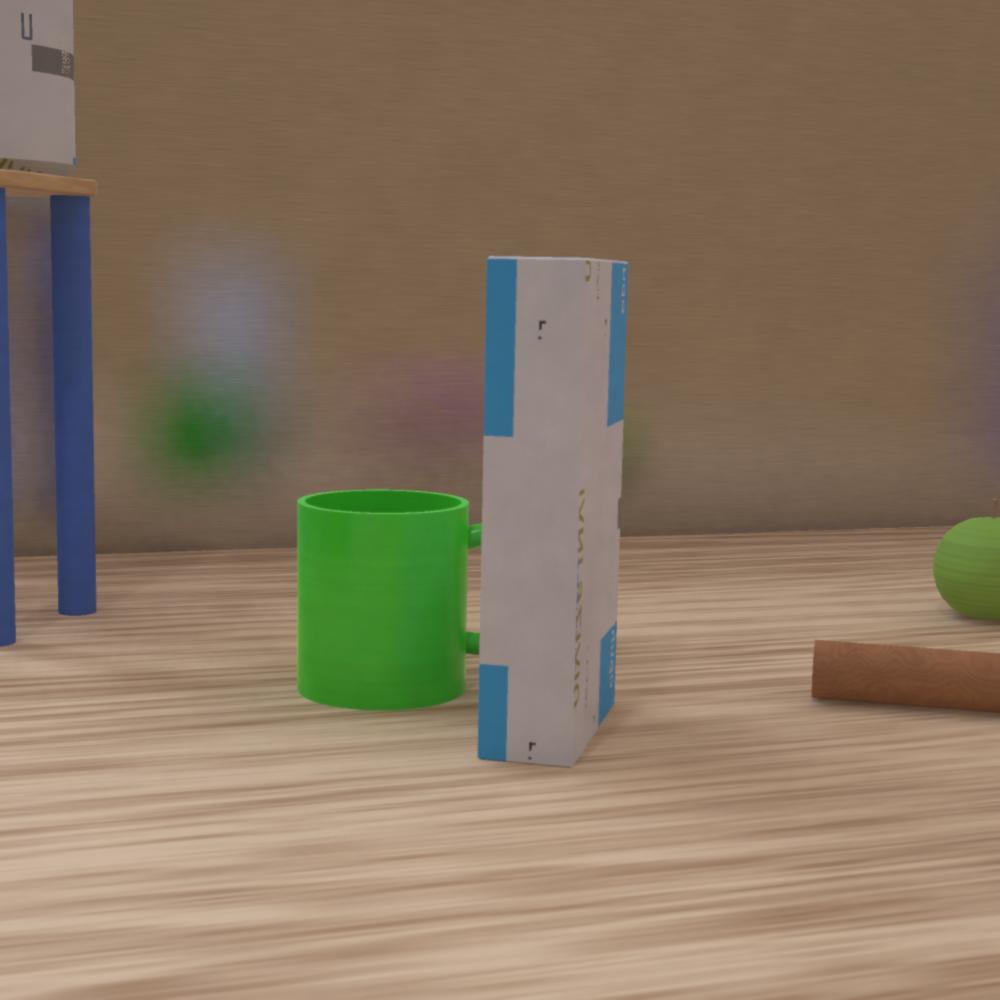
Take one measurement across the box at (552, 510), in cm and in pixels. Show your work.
True size: about 18.4 cm
Edge pixels: (547, 765), (557, 257)
Size in pixels = sqrt((557 - 547)^2 + (765 - 257)^2) = 508 px
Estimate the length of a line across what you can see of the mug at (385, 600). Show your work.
True size: about 7.1 cm
Edge pixels: (297, 600), (466, 600)
Size in pixels = 466 - 297 = 169 px
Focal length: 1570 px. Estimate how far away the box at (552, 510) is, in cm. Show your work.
Distance = focal length * true size / size in pixels = 1570 * 18.4 / 508 = 56.9 cm
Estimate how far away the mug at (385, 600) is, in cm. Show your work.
Distance = focal length * true size / size in pixels = 1570 * 7.1 / 169 = 66.0 cm
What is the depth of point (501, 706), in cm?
57.8
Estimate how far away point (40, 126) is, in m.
0.738
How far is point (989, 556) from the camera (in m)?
0.818
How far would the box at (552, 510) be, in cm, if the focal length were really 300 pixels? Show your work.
Distance = focal length * true size / size in pixels = 300 * 18.4 / 508 = 10.9 cm
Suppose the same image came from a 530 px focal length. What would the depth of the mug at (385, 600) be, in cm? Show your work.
Distance = focal length * true size / size in pixels = 530 * 7.1 / 169 = 22.3 cm
